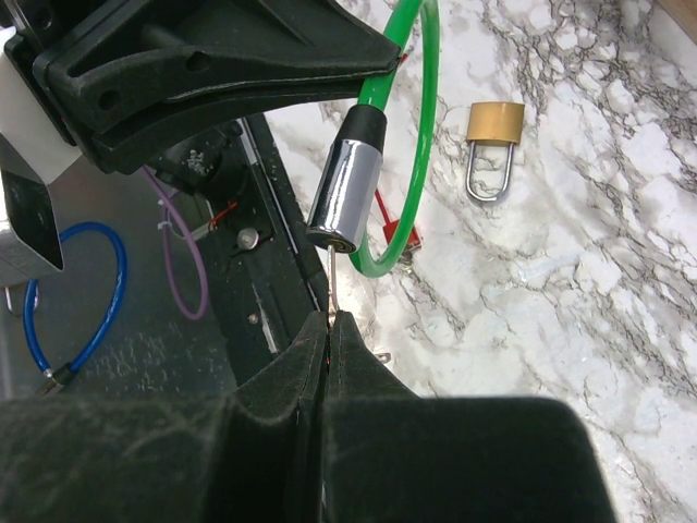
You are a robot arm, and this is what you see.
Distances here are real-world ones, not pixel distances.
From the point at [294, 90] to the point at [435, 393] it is three hundred forty-eight millimetres.
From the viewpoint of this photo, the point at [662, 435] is three hundred sixty-nine millimetres away.
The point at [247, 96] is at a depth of one hundred seventy-three millimetres.
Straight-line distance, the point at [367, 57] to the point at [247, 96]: fifty-one millimetres.
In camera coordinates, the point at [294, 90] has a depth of one hundred seventy-seven millimetres.
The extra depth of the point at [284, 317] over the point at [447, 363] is seventy millimetres.
